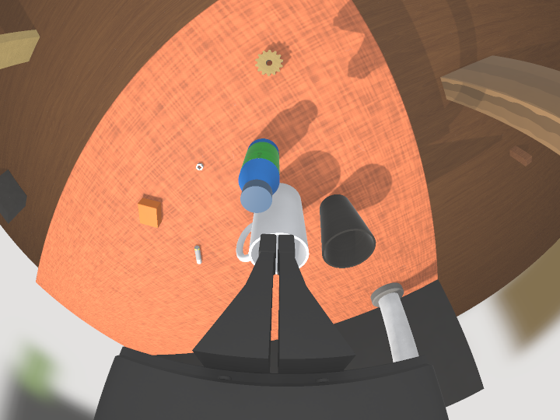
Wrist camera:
Operator: Does the direction the gripper faces take it within 3.2 centimeters of the bottle?
Robot: Yep.
Operator: With 31 centimeters more along my pointing direction, would I still be short of the cup at (348, 243)?
Robot: Nope.
Operator: Which direction and how far sideways to align the fingertips with the cup at (348, 243)? Answer in cm.
Robot: Right by 10.4 centimeters.
Operator: How far would my fingertips travel in a straight line to get to the gear? Answer in cm.
Robot: 20.5 centimeters.
Operator: does the battery fall within 70 centimeters of gripper tips
Robot: Yep.
Operator: how far do the fingers have to go forward to get to the block
Answer in cm.
Robot: 17.7 centimeters.
